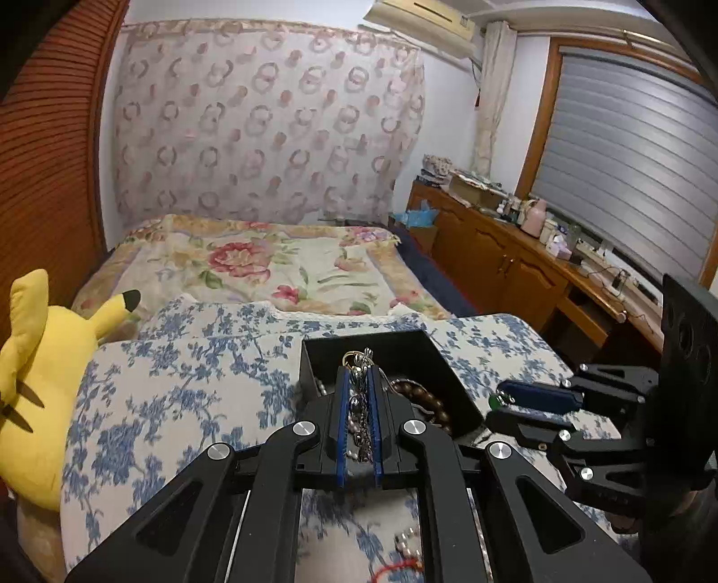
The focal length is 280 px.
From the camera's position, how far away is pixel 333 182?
1929 mm

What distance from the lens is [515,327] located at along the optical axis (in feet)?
1.453

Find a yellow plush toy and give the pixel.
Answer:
[41, 359]

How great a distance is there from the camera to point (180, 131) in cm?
128.0

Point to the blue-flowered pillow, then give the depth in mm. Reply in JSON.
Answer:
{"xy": [180, 386], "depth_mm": 224}

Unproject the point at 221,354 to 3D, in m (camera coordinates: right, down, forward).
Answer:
(-0.150, 0.054, 0.271)

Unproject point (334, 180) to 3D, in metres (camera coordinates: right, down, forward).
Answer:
(-0.180, -0.935, 1.925)

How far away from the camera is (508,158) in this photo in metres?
1.673

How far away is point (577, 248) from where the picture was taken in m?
1.291

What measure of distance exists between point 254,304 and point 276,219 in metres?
1.448

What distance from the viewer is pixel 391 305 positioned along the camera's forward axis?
0.929m

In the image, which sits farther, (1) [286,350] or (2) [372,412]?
(1) [286,350]

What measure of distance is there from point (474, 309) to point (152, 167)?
7.000ft

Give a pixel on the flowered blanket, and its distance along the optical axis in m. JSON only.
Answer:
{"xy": [269, 265], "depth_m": 0.992}

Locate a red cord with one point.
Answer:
(401, 565)

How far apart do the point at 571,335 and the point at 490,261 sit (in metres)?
0.673

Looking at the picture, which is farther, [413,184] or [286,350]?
[413,184]

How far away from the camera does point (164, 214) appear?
1.563 metres

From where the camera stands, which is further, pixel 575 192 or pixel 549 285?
pixel 575 192

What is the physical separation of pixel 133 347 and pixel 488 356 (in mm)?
465

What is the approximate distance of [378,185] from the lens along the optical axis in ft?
6.656
